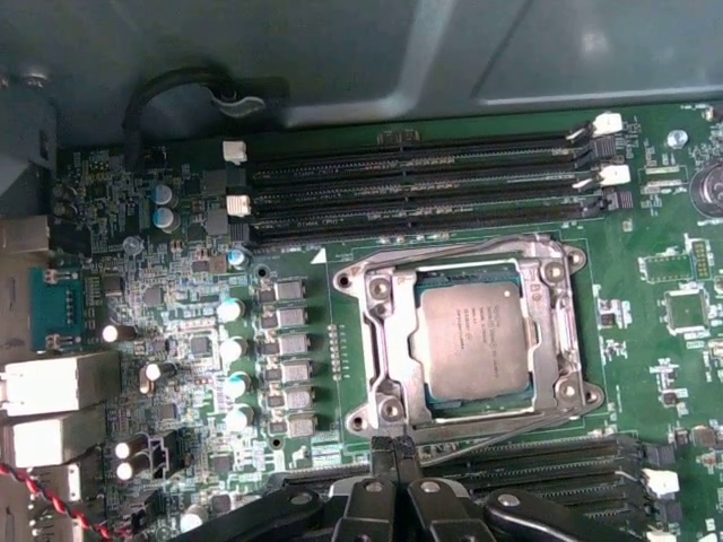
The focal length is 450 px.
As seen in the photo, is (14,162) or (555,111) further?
(555,111)

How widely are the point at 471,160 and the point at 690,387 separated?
0.129 metres

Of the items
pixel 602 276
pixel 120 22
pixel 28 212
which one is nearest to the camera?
pixel 120 22

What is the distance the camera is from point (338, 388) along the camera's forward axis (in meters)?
0.174

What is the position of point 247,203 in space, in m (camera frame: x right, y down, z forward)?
(-0.041, -0.026, 0.160)

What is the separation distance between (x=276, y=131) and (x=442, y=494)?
0.482 feet

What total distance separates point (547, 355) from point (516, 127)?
0.094 m

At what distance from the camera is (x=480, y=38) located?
0.441 feet

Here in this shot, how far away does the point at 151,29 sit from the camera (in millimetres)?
119

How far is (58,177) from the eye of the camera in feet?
0.577

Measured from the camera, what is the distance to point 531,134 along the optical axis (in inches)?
7.19

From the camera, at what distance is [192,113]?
165mm

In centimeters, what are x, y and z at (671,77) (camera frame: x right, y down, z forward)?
(12.1, -7.8, 17.2)

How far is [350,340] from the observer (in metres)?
0.176

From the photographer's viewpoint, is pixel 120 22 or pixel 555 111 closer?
pixel 120 22

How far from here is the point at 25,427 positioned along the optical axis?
0.464 ft

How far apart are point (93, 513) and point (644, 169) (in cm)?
25.4
